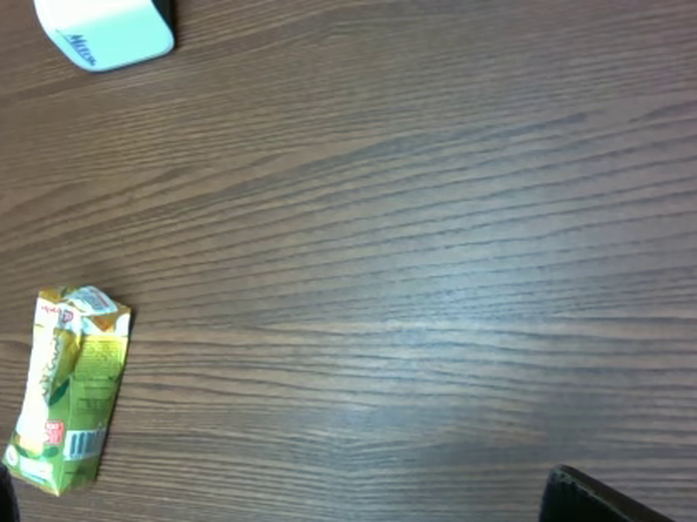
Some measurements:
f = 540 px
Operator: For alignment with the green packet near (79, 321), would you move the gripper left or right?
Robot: Left
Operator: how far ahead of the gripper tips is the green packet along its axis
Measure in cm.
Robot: 25.2 cm
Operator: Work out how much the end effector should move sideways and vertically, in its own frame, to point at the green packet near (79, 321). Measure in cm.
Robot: Left by 13.5 cm; down by 9.6 cm
